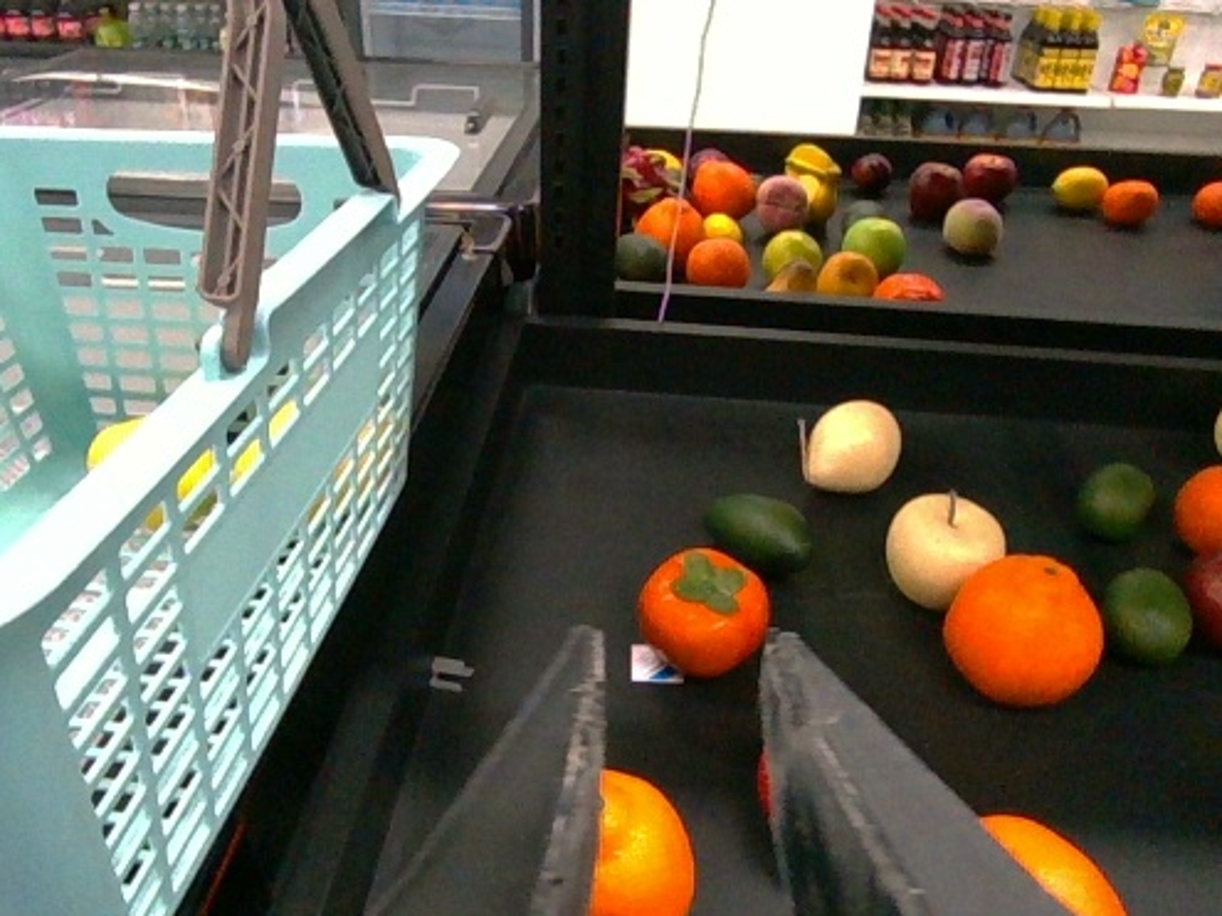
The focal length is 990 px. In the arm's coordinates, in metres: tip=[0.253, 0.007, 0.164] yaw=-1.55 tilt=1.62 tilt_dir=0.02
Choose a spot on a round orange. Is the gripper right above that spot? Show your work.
Round orange: pixel (630, 865)
Spot straight below the gripper: below the picture
Offset right in the picture ≈ 0.022 m
Offset up in the picture ≈ 0.246 m
Picture right, in the arm's axes = (cos(yaw), sin(yaw)) = (cos(-1.55), sin(-1.55)) = (0.021, -1.000)
Picture up, in the arm's axes = (-sin(yaw), cos(yaw)) = (1.000, 0.021)
Move = offset right × picture right + offset up × picture up = 0.022 × (0.021, -1.000) + 0.246 × (1.000, 0.021) = (0.246, -0.017) m
Goal = tip + move = (0.253, 0.007) + (0.246, -0.017) = (0.499, -0.010) m
Distance to move = √(0.246² + (-0.017)²) = 0.247 m
Lined up (within 0.02 m)? 0.247 ≥ 0.02, so no
